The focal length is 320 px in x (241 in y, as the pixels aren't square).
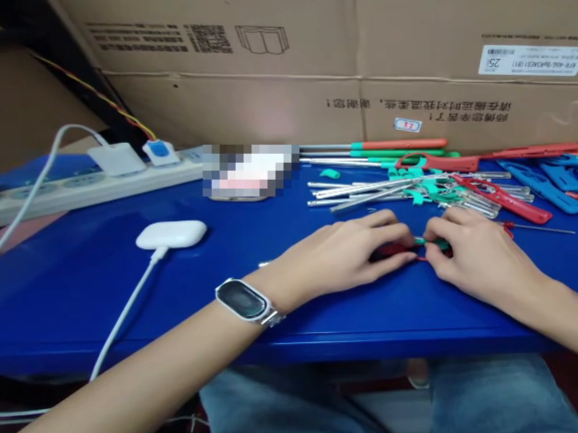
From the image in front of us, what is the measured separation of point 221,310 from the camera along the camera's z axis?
281 millimetres

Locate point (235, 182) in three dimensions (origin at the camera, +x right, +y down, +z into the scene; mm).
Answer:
(-67, -63, 504)

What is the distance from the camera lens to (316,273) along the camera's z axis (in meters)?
0.28

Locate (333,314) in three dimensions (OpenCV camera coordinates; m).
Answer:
(0.041, 0.119, 0.311)

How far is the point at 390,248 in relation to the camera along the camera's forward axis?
1.114 ft

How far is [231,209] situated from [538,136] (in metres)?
0.50

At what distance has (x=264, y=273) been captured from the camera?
11.56 inches

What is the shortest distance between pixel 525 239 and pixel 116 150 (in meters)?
0.54

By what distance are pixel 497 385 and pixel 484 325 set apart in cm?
15.8

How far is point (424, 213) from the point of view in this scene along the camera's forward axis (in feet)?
1.28

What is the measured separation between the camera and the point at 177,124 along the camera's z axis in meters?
0.61

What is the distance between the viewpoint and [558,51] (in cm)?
31.0

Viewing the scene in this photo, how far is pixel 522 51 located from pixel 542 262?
0.37 metres

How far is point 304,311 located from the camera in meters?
0.32

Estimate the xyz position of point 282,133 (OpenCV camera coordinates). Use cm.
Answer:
(-1.0, -18.3, 56.3)

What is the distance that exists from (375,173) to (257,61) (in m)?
0.26

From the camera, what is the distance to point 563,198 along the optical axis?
1.103 feet

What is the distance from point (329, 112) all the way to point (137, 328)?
0.41m
